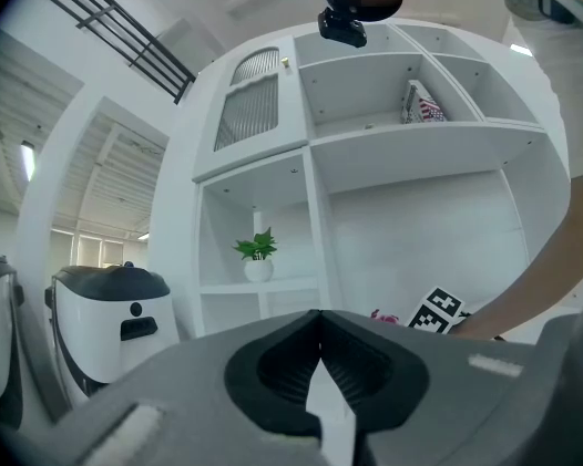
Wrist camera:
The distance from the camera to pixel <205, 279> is 0.361 metres.
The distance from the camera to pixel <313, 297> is 0.538 metres.
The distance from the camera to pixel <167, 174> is 1.261 metres.
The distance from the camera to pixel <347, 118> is 0.556 metres.
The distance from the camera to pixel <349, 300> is 0.498 metres.
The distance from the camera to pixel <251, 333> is 0.078 metres.
